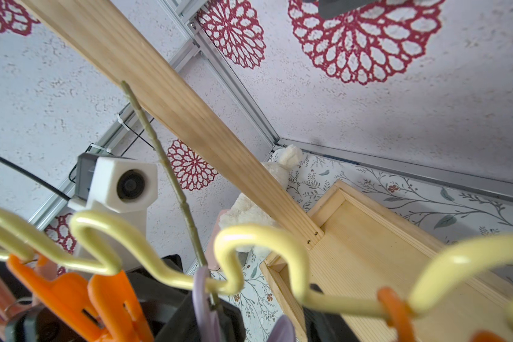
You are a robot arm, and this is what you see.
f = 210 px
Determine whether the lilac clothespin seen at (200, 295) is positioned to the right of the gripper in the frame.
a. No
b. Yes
a. No
